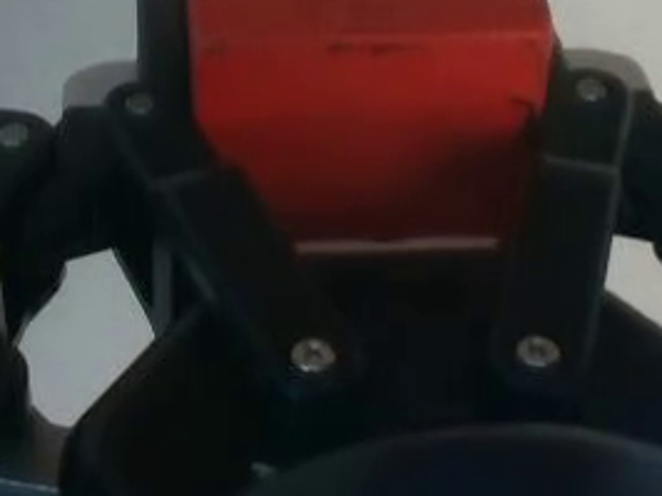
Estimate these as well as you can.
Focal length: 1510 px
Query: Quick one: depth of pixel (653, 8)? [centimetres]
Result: 44.8cm
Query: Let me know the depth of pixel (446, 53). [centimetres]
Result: 17.4cm
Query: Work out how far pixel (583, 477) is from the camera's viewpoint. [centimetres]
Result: 12.1cm
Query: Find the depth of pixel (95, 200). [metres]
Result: 0.182m
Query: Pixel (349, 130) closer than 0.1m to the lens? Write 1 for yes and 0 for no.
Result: 0
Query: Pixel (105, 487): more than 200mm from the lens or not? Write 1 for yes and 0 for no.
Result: 0
